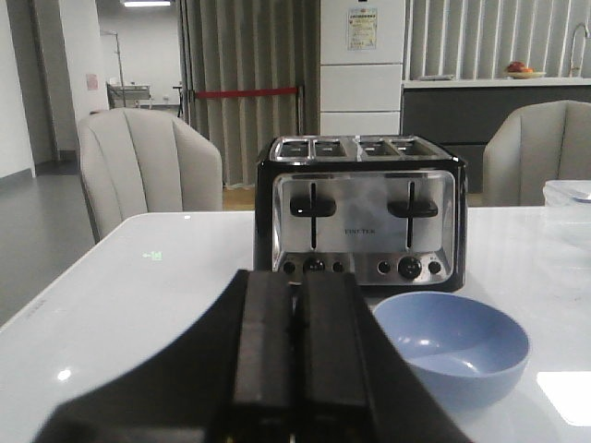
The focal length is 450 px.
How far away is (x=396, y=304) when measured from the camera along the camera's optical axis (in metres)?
0.456

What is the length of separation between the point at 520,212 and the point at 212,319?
3.076ft

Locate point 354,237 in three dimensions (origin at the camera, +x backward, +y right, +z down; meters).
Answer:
(-0.548, 0.070, 0.045)

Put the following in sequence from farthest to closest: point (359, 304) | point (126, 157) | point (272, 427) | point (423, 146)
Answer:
point (126, 157)
point (423, 146)
point (359, 304)
point (272, 427)

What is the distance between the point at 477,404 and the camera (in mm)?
355

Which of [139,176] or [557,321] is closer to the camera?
[557,321]

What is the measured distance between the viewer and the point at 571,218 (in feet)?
2.442

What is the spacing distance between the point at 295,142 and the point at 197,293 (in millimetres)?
260

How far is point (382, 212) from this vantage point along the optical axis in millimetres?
538

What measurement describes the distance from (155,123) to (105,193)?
0.307 metres

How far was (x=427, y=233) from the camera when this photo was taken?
1.781 ft

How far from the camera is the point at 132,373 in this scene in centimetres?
7.2

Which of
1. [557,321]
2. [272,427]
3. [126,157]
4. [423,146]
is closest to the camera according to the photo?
[272,427]

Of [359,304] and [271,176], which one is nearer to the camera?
[359,304]

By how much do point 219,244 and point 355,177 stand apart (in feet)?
1.082

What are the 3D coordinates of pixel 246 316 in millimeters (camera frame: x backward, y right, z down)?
(-94, -10, 24)

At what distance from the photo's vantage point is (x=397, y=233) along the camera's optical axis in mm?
545

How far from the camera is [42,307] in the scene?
56.5 centimetres

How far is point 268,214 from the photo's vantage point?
54.0cm

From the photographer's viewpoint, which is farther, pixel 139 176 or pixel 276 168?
pixel 139 176

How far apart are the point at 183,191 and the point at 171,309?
114.7 centimetres

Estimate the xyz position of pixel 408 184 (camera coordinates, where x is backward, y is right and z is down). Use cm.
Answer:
(-52.7, 13.1, -1.9)
